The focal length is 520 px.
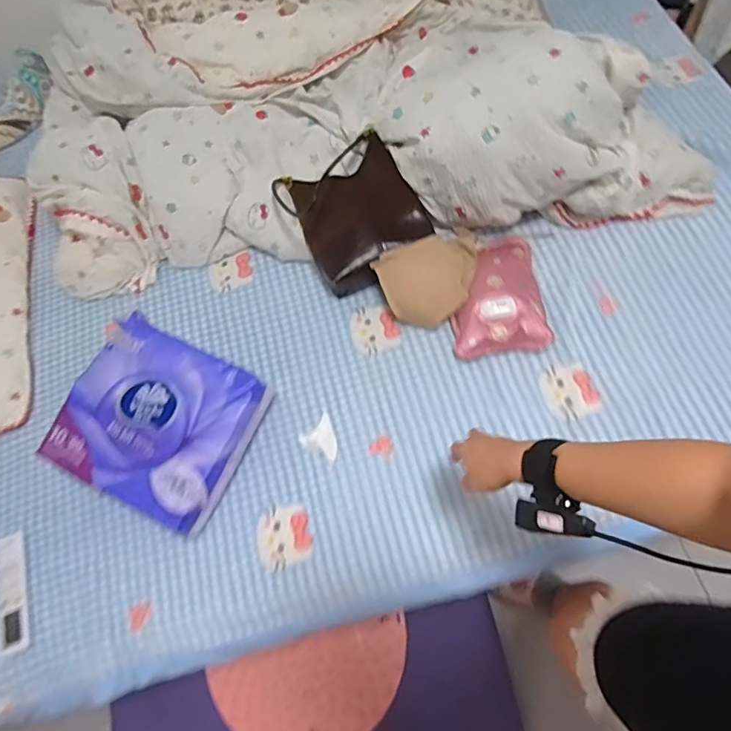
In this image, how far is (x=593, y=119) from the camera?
2.853 feet

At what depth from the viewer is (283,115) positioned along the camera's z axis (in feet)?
3.51

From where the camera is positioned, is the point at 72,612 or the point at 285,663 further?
the point at 285,663

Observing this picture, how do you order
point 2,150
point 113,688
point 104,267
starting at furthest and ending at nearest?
1. point 2,150
2. point 104,267
3. point 113,688

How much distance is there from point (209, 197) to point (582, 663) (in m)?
1.01

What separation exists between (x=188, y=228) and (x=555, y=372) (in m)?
0.77

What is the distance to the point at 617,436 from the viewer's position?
848 millimetres

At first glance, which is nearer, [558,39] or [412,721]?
[558,39]

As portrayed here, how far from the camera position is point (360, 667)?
113.8 centimetres

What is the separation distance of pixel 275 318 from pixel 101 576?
53.9cm

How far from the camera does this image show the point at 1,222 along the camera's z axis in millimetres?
1140

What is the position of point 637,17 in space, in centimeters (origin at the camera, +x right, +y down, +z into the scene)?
(66.5, -84.9, 125.9)

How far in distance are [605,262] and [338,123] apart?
0.59 meters

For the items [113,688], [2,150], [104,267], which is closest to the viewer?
[113,688]

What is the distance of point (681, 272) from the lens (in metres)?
0.96

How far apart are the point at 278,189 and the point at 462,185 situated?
0.36 metres

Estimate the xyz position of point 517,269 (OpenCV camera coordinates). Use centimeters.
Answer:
(28.0, -17.6, 94.9)

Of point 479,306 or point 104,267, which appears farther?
point 104,267

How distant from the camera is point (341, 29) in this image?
3.568ft

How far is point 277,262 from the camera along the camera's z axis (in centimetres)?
107.8

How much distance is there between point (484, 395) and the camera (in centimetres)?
90.4

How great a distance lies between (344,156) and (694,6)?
3.118 feet

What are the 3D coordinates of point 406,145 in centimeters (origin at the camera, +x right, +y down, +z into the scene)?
(7.6, -40.8, 95.6)
